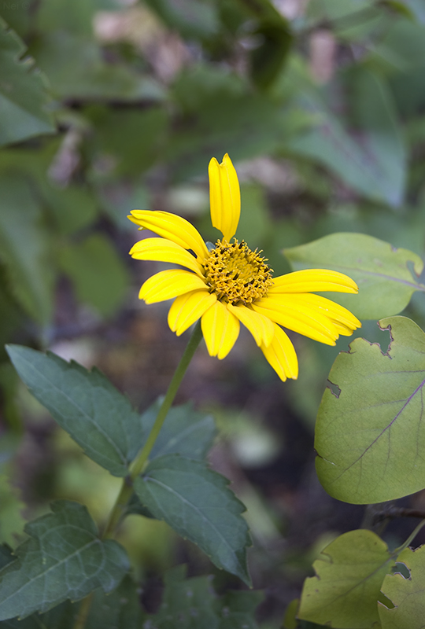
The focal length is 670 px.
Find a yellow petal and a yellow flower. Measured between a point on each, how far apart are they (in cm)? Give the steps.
Yellow petal: at (313, 281), depth ≈ 18.4 cm
Yellow flower: at (237, 283), depth ≈ 18.9 cm
Difference in the image plane ≈ 2.1 cm
Depth difference = 18.9 − 18.4 = 0.5 cm
Straight-line distance = √(difference in the image plane² + depth difference²) = √(2.1² + 0.5²) = 2.2 cm
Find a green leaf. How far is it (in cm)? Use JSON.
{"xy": [83, 406], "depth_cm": 19.0}
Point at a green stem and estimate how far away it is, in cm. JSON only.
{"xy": [153, 434], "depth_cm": 18.4}
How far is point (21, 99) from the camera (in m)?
0.239
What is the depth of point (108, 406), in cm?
19.4
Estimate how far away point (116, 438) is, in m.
0.193
